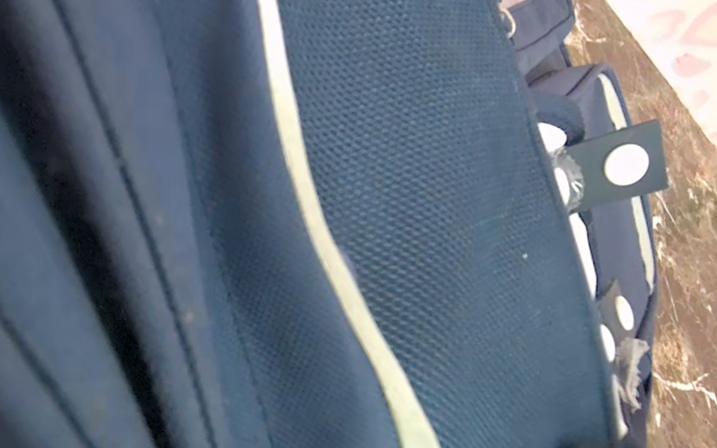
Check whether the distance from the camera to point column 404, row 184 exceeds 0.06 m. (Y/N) Y
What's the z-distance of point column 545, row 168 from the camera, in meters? Looks like 0.183 m.
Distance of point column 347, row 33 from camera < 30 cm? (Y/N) Y
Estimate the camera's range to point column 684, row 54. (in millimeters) 727 mm, roughly.
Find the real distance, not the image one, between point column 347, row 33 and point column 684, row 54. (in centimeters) ~69.2 cm
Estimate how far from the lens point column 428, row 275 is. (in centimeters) The camera is 13.4 cm from point column 428, row 275.
